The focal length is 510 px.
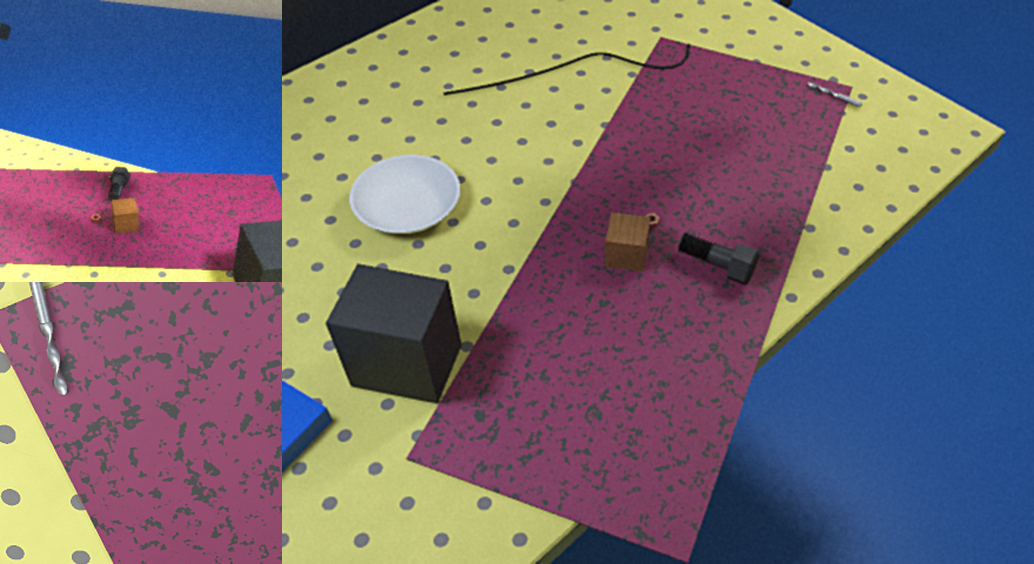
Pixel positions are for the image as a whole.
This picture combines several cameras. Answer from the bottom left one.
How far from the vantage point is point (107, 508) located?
285 millimetres

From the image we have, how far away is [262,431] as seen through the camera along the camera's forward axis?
26.2 centimetres

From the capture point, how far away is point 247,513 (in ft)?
0.929

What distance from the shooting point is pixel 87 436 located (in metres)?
0.267

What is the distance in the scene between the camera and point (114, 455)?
0.271 m

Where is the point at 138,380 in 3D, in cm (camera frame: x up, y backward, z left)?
(2.1, -25.2, 0.2)

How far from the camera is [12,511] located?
0.292m

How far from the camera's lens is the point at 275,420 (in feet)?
0.849

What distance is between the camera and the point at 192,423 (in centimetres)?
26.1

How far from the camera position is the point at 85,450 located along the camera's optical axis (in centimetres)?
27.0

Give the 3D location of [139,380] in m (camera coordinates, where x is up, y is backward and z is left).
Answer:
(0.021, -0.252, 0.001)
